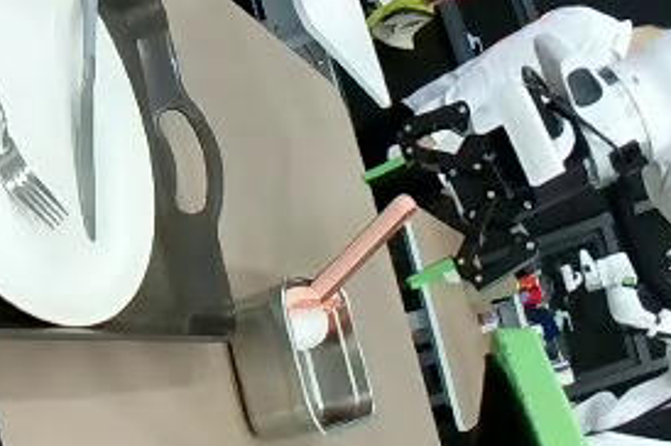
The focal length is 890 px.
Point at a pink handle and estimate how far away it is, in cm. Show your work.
Pixel: (405, 207)
Opposite edges: (312, 299), (413, 199)
Apparent span = sqrt((413 - 312)**2 + (299 - 199)**2) = 142 px
Physical span ~ 11.2 cm
Distance from the camera = focal length * physical span / apparent span = 890 * 11.2 / 142 = 70.2 cm
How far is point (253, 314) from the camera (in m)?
0.650
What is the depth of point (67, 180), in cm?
50.6
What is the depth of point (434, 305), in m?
2.172
